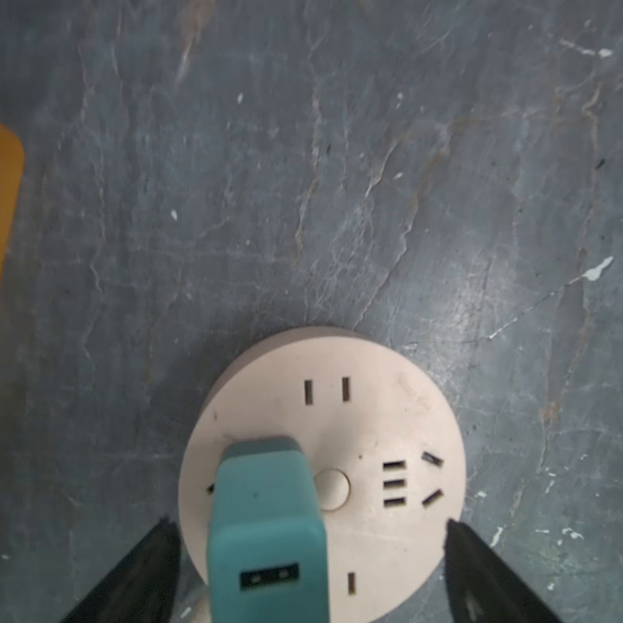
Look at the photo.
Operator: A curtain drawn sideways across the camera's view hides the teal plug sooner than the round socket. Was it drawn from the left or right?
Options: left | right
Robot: left
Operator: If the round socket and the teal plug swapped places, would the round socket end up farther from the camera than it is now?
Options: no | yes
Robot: no
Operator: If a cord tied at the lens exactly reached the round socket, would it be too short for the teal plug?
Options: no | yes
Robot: no
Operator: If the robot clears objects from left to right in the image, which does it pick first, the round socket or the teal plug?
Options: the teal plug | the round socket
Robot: the teal plug
